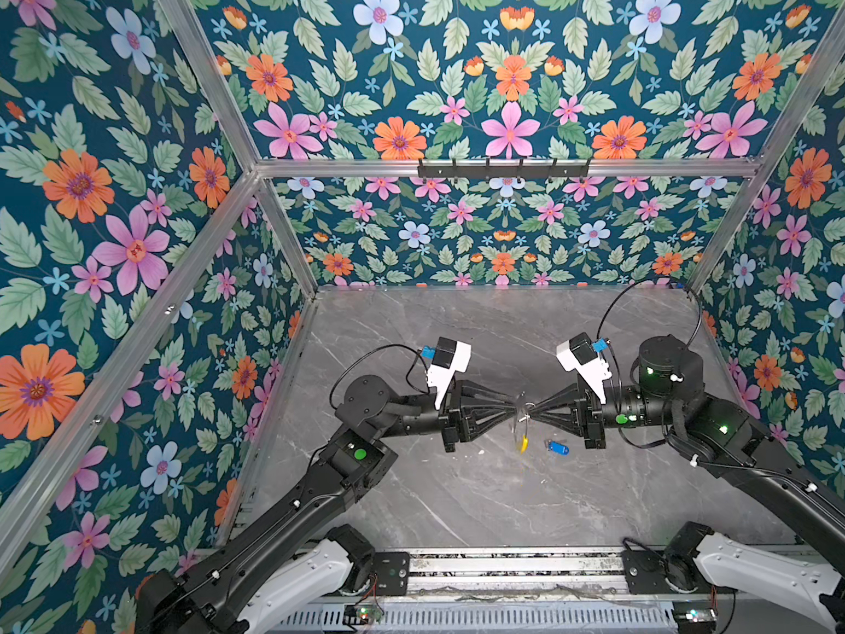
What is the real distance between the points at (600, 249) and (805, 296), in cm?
49.4
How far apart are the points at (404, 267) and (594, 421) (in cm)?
84.3
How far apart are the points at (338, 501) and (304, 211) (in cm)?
81.2
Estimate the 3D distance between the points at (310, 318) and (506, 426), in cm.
67.0
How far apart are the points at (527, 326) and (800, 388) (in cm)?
64.0
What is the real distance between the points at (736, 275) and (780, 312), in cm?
18.4
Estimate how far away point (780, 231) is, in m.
0.92
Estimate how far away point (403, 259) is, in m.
1.19
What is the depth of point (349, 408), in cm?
49.5
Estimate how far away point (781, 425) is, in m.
0.92
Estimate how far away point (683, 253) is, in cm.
117.5
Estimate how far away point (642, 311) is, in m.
1.18
